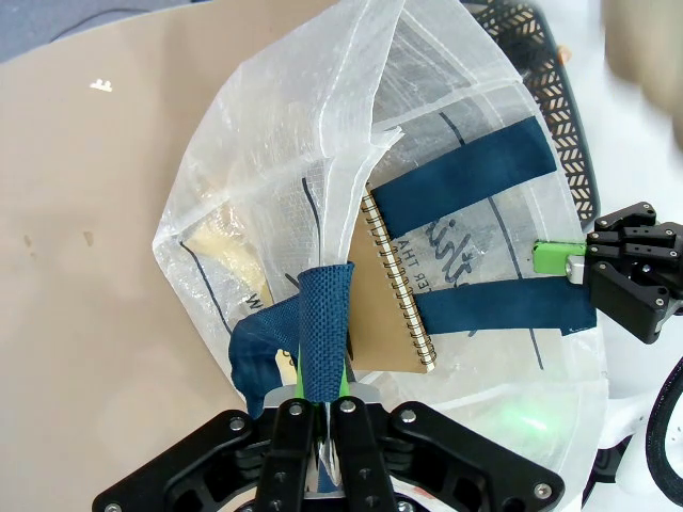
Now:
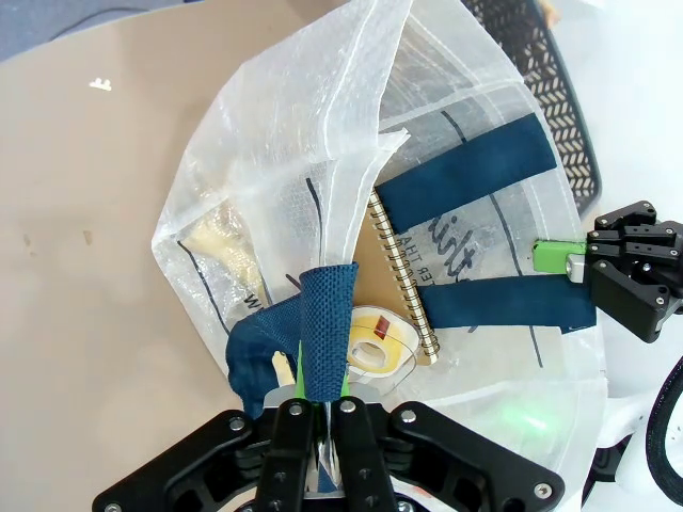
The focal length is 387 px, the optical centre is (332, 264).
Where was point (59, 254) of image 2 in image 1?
[59, 255]
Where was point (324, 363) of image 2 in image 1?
[322, 363]
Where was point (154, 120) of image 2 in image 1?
[154, 120]
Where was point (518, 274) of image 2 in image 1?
[517, 277]
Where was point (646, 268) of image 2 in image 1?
[645, 269]
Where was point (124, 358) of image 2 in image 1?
[124, 359]
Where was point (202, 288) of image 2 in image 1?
[204, 289]
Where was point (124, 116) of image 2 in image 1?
[124, 117]
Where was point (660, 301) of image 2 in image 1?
[659, 302]
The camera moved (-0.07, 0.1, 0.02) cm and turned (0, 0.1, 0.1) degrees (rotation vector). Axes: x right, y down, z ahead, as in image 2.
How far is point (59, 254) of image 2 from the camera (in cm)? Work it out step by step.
In image 1: (59, 255)
Lens distortion: too large to triangulate
Depth: about 26.7 cm
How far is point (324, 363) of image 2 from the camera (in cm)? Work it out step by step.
In image 1: (322, 363)
Lens distortion: small
Without the rotation = (322, 363) rotated by (0, -0.1, -0.1) degrees = (321, 363)
Parallax in x = 321 - 324 = -3 px, too small to triangulate
Depth: about 11.6 cm
